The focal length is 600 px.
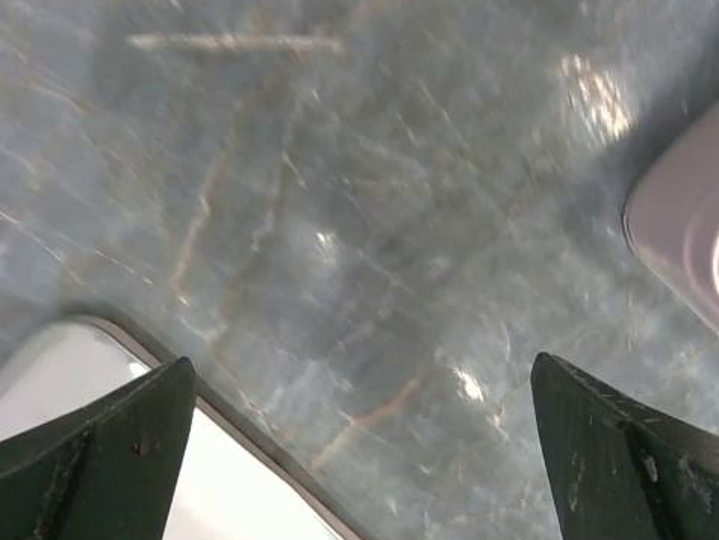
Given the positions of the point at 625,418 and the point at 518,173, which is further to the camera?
the point at 518,173

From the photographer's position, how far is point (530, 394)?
0.214 m

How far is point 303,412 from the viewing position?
0.222m

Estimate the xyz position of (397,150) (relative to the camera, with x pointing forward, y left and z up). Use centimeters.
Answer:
(19.6, -1.2, 3.9)

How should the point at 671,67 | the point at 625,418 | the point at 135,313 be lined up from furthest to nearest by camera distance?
1. the point at 135,313
2. the point at 671,67
3. the point at 625,418

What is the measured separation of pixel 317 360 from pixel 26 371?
0.111m

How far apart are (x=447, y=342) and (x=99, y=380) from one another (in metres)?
0.131

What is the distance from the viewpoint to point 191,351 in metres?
0.219

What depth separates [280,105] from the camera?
0.639 feet

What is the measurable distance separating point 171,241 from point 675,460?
173mm

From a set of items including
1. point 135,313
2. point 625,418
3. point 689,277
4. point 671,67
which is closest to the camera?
point 625,418

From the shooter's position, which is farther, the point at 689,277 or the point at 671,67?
the point at 671,67

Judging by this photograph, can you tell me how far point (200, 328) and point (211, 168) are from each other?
58mm

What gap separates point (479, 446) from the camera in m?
0.221

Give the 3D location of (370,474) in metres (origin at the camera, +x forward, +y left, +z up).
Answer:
(0.227, -0.004, -0.079)

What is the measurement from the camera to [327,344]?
0.704ft

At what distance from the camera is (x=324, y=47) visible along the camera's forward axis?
0.622 feet

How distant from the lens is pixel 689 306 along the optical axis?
20.1cm

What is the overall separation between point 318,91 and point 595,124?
89 millimetres

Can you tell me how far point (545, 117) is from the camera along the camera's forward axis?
19.1cm

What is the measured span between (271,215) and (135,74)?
0.205 feet

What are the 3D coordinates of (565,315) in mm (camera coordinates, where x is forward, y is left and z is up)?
(206, -72, -16)
